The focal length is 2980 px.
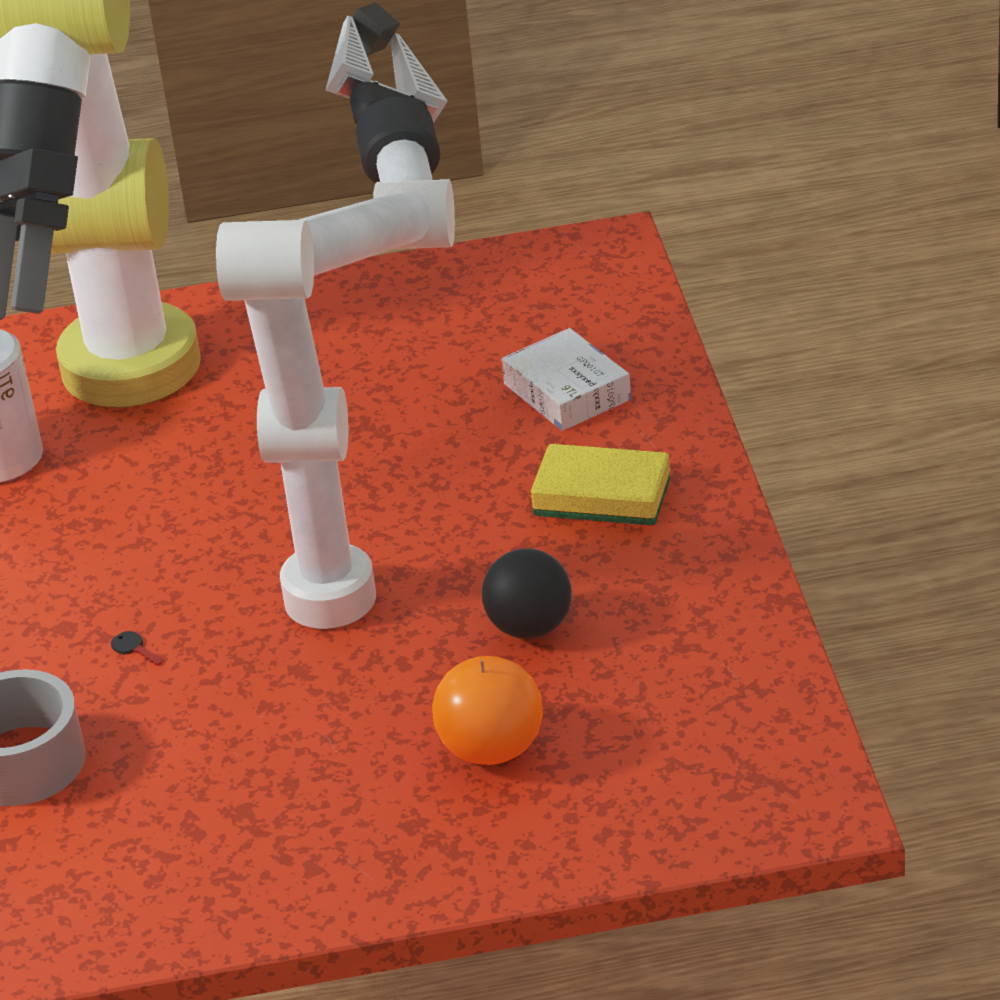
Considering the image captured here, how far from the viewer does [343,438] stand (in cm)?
215.7

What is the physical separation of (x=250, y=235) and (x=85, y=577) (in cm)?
41.4

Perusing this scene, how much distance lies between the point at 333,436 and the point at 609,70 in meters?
2.072

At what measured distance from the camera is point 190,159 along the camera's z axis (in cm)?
382.6

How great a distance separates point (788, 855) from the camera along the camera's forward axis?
200.1 centimetres

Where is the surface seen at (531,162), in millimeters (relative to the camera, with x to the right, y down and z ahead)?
(42, -446, 3932)

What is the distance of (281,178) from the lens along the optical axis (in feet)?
12.678

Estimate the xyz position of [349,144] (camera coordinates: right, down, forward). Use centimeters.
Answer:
(-19.5, -46.0, 385.1)

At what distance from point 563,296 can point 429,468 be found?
0.260m

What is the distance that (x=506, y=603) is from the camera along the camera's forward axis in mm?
2164

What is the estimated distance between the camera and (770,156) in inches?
153.24

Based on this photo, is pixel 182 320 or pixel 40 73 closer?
pixel 40 73

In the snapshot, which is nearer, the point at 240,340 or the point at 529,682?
the point at 529,682

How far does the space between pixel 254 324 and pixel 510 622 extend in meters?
0.298

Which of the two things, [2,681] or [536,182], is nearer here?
[2,681]

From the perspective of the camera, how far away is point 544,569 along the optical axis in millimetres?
2168

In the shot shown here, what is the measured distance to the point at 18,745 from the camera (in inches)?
82.07
